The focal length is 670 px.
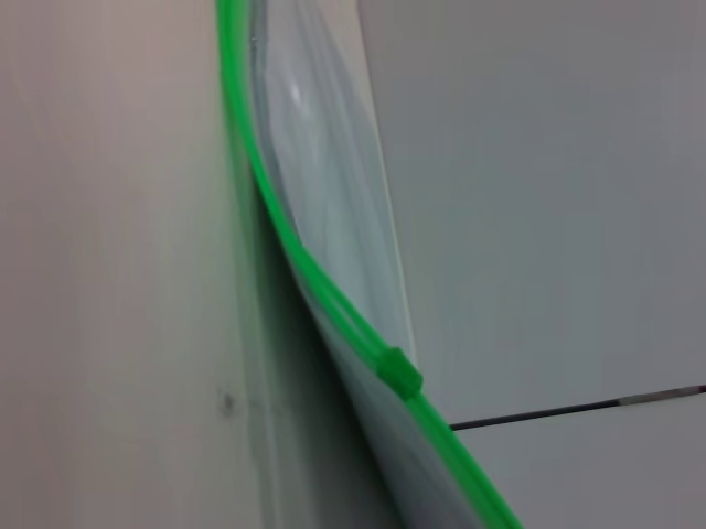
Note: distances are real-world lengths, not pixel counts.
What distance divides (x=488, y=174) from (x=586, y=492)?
0.685ft

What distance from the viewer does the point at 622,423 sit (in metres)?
0.401

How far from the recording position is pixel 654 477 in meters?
0.392

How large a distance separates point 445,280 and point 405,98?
137 millimetres

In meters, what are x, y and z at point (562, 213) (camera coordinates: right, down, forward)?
(0.132, -0.035, 0.441)

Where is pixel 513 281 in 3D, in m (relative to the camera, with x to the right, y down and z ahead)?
(0.099, 0.010, 0.432)

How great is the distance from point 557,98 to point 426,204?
11.5 centimetres

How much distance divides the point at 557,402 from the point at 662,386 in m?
0.062

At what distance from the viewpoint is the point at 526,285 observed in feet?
1.412

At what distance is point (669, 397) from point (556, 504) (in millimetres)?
92

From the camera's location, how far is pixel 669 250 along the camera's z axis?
0.422 metres

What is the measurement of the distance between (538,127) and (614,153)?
0.052m

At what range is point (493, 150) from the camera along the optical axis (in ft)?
1.506

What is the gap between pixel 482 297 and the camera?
1.421ft

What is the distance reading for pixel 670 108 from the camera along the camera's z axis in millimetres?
446

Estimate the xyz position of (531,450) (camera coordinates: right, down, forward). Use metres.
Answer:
(0.103, 0.111, 0.404)

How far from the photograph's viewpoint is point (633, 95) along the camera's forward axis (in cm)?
45.4

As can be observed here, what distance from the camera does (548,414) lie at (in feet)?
1.339
